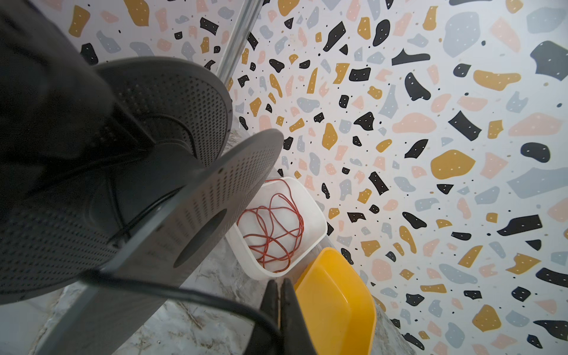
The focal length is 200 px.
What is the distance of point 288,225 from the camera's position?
1.642ft

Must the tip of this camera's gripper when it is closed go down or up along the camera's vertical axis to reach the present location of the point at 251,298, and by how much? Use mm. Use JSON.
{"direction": "down", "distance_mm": 153}

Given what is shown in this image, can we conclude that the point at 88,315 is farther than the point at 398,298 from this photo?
No

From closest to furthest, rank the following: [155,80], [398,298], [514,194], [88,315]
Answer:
[88,315] < [155,80] < [514,194] < [398,298]

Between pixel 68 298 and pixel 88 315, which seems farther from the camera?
pixel 68 298

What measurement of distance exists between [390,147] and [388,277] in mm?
318

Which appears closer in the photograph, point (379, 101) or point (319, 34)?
point (379, 101)

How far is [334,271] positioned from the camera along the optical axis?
466 millimetres

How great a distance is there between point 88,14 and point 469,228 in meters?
0.81

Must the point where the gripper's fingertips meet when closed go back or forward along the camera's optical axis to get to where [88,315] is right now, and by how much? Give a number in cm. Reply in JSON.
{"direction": "back", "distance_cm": 2.5}

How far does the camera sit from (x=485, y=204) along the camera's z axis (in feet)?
1.26

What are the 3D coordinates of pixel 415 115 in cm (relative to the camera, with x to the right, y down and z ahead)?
(27.8, -11.3, 40.8)

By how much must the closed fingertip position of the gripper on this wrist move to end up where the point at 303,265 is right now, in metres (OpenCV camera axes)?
(0.057, 0.144, 0.365)

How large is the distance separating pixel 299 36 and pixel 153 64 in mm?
487

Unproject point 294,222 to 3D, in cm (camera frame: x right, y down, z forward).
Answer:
(3.9, 11.3, 51.7)

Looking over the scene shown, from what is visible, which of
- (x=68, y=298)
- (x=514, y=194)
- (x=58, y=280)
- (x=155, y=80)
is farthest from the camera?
(x=514, y=194)

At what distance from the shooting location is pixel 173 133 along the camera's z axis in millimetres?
142

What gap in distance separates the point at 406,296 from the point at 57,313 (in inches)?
25.73

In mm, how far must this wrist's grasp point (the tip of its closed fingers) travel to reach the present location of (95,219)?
122

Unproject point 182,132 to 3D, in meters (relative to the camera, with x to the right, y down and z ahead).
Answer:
(-0.072, -0.030, 0.151)

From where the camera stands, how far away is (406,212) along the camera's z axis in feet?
1.51

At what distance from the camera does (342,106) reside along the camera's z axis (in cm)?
47.9

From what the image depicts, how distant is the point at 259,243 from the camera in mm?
424

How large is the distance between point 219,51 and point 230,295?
0.58 m

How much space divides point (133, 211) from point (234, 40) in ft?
1.91

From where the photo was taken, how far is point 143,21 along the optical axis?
0.41 m

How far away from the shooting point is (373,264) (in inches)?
21.04
